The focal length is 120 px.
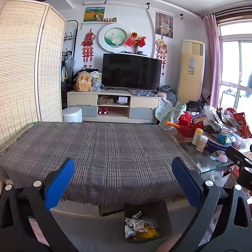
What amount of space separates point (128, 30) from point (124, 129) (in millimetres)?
2080

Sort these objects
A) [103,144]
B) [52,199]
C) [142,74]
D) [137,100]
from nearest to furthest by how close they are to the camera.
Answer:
[52,199] → [103,144] → [137,100] → [142,74]

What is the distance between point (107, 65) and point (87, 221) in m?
2.152

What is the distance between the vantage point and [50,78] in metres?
0.957

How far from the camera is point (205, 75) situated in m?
1.779

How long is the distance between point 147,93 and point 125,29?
54.13 inches

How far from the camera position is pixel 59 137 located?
0.599 meters

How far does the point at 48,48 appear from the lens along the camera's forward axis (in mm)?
753

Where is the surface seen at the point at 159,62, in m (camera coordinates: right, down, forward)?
(0.624, -1.189, 1.958)

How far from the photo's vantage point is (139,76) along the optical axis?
6.691ft

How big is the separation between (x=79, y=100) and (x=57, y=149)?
1362 millimetres

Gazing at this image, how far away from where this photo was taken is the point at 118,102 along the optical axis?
1891mm

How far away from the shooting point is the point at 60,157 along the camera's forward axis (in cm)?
45.0

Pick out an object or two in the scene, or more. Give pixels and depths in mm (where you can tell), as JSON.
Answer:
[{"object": "bamboo screen", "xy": [13, 77]}, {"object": "plaid tablecloth", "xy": [95, 147], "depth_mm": 558}, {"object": "dark trash bin", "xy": [164, 211], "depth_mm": 415}]

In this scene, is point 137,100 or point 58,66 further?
point 137,100

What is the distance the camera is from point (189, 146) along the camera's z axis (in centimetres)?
63.3

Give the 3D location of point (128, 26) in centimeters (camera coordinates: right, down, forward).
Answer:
(4.8, -193.6, 172.1)

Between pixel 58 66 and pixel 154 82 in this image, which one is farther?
pixel 154 82
